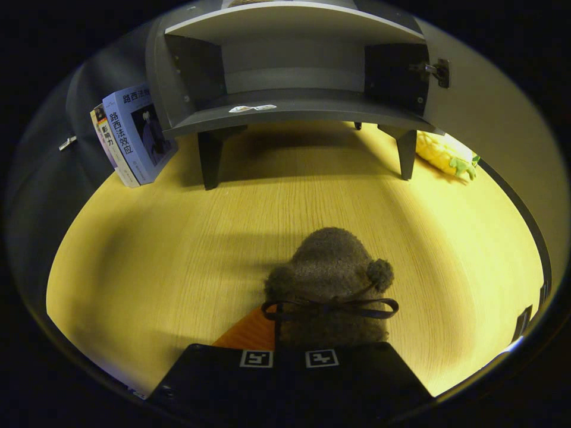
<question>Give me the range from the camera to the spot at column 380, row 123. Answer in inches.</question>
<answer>It's 7.6 in away.</answer>
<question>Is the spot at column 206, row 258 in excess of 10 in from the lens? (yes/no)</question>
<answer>No.</answer>
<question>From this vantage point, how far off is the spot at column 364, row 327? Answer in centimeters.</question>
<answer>8.2 cm.</answer>
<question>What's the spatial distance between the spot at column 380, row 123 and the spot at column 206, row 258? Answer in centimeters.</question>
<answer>I get 27.8 cm.</answer>
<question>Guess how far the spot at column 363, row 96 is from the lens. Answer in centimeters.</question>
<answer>Looks like 31.5 cm.</answer>
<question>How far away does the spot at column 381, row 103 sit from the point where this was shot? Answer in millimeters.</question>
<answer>About 260 mm from the camera.</answer>
